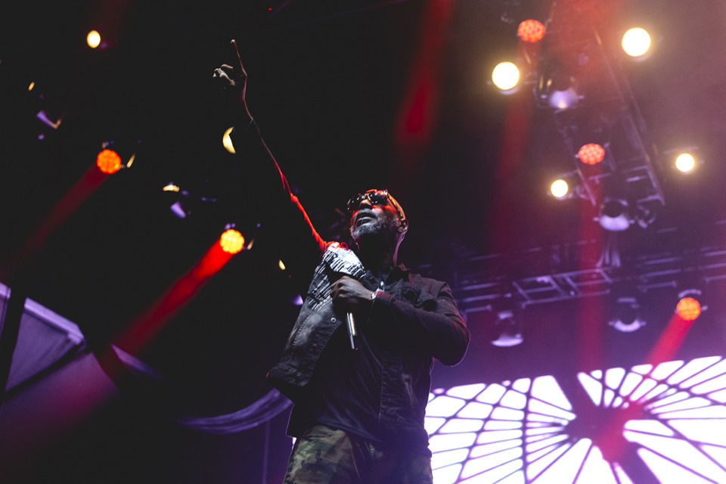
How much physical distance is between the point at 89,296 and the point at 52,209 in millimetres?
750

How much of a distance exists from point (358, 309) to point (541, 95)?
3.61 meters

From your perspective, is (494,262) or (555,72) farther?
(494,262)

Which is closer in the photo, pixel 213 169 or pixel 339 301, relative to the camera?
pixel 339 301

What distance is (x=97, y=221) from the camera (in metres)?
5.29

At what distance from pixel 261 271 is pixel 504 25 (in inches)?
127

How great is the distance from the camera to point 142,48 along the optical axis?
435 centimetres

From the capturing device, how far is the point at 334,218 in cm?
529

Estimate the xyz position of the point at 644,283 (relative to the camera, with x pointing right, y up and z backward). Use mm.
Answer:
(2713, -404, -5816)

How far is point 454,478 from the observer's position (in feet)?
17.3

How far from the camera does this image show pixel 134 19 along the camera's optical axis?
420cm

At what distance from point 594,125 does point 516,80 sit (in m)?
0.83

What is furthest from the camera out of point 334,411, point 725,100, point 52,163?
point 725,100

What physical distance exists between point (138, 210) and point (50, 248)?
1.02m

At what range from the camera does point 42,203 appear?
4.57 metres

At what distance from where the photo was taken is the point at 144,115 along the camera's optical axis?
179 inches

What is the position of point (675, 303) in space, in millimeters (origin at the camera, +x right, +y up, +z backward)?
(3021, -595, -5836)

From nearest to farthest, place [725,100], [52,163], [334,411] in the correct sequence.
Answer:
[334,411] < [52,163] < [725,100]

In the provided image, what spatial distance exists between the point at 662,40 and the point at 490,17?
1524 millimetres

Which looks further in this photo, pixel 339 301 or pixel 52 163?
pixel 52 163

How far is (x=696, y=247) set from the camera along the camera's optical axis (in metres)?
5.63

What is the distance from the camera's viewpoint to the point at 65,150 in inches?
173

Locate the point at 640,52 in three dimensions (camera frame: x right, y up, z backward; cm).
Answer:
(198, 135, -432)
